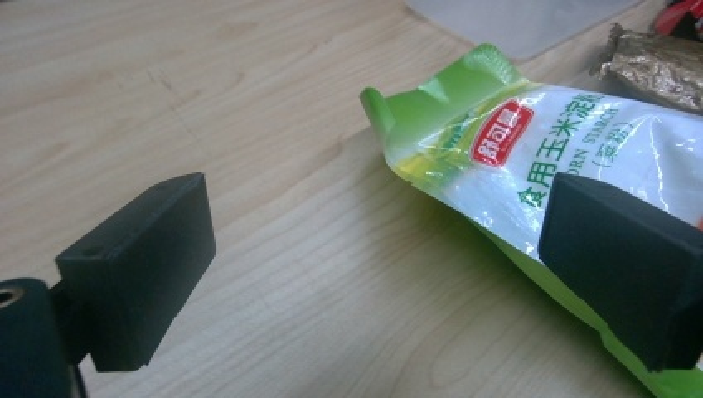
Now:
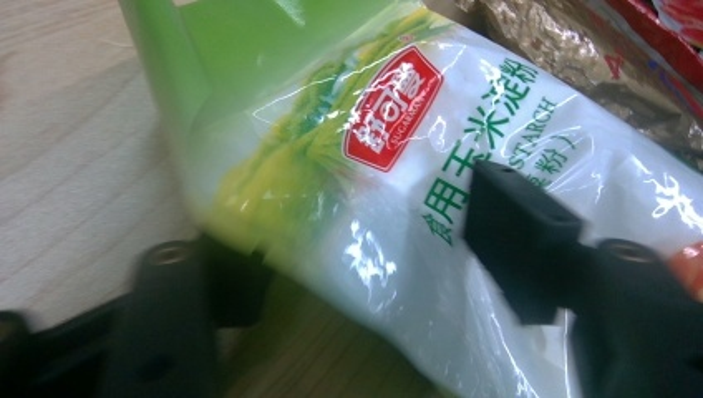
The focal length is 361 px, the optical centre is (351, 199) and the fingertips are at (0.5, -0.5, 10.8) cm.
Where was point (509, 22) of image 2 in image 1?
[642, 79]
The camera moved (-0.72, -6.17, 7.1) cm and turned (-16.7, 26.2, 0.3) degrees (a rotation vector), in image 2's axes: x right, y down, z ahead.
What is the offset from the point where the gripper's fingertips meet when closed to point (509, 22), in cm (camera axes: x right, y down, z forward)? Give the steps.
Same point in image 1: (642, 79)
Lens distortion: small
Without the rotation = (642, 79) rotated by (16.7, -26.2, -0.3) degrees = (451, -12)
Disparity in x = 451 − 509 = -58 px
Pixels from centre = 451 − 351 = 100 px
Depth = (focal length × move right − pixels from centre × move ahead) ÷ disparity = (361 × (-0.72) − 100 × 7.1) ÷ (-58) = (-259.92 − 710) ÷ (-58) = -969.92 ÷ (-58) = 16.7 cm
Right of the camera = (x − centre x) × depth ÷ focal length = (509 − 351) × 16.7 ÷ 361 = 7.3 cm
Down from the camera = (y − centre y) × depth ÷ focal length = (22 − 199) × 16.7 ÷ 361 = -8.2 cm
From the fingertips = (right, down, depth) − fingertips = (7.3, -8.2, 16.7) − (0.5, -0.5, 10.8) = (6.8, -7.7, 5.9) cm
Between the fingers? no
